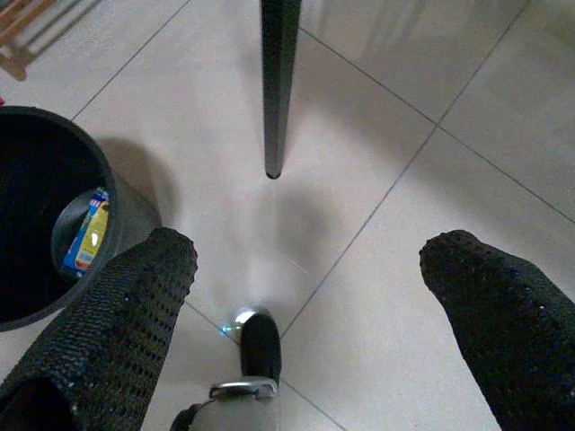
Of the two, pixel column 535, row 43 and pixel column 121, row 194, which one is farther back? pixel column 535, row 43
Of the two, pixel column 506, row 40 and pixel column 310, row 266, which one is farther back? pixel column 506, row 40
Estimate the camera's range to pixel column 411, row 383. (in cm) 60.6 cm
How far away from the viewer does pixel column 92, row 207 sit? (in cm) 63.3 cm
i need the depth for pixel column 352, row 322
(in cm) 62.6 cm
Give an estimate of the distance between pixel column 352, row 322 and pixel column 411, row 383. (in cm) 13.7 cm
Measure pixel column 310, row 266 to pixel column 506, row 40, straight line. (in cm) 66.4 cm
